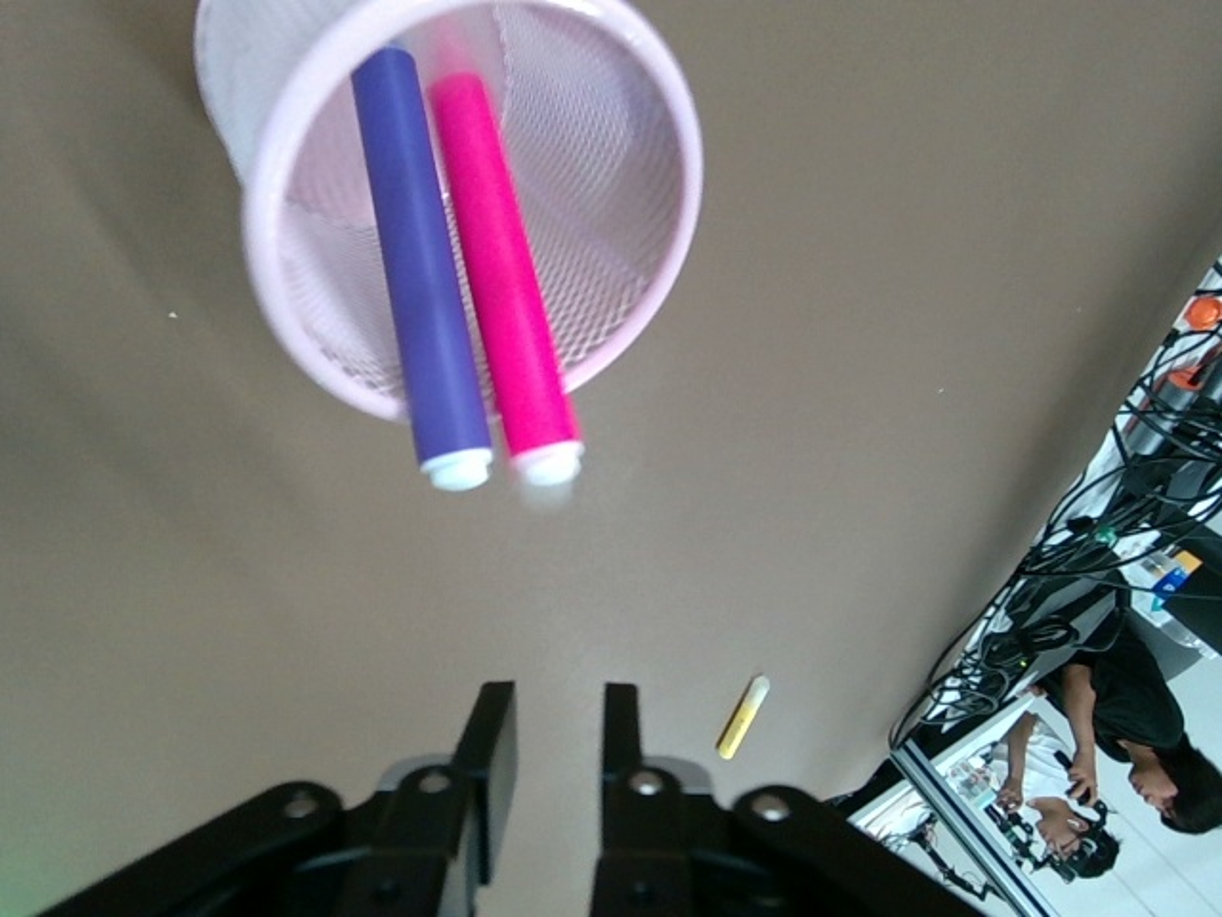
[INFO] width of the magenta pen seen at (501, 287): 1.4 centimeters.
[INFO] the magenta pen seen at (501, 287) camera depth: 14.9 centimeters.
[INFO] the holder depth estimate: 16.8 centimeters.
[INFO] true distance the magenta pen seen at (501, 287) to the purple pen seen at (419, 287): 1.6 centimeters.
